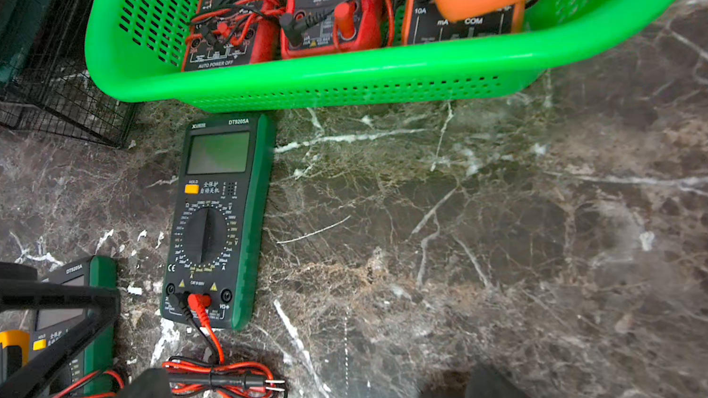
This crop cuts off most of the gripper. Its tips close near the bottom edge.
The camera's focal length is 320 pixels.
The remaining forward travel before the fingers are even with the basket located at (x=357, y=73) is twelve centimetres.
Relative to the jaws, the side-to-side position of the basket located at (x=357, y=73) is two centimetres to the right.
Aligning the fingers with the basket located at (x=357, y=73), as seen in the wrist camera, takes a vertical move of seven centimetres up.
